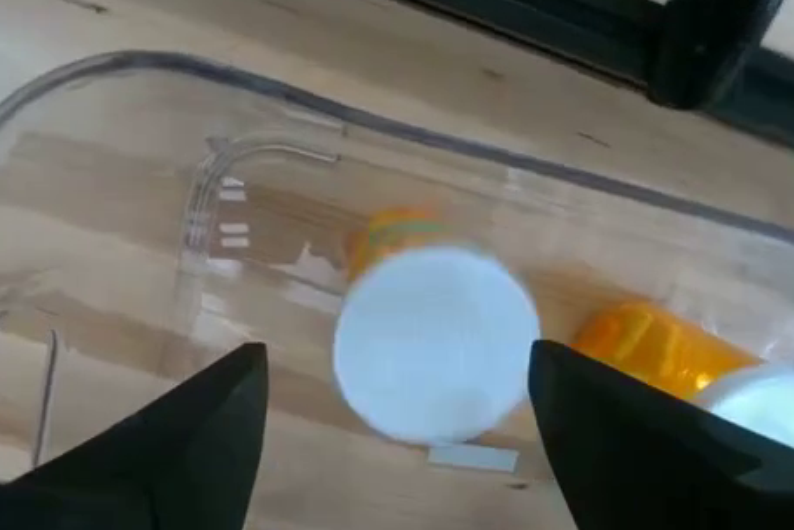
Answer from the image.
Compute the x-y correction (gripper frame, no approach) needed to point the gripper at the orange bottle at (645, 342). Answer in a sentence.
Shift 8.2 cm right and 3.0 cm down.

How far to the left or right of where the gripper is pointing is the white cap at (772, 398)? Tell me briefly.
Maybe 8.7 cm right.

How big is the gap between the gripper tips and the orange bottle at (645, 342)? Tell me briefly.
Estimated at 10.8 cm.

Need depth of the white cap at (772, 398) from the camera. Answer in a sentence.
I'd say 13.0 cm.

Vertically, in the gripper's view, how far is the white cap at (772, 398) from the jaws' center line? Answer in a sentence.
Shift 1.9 cm down to line up.

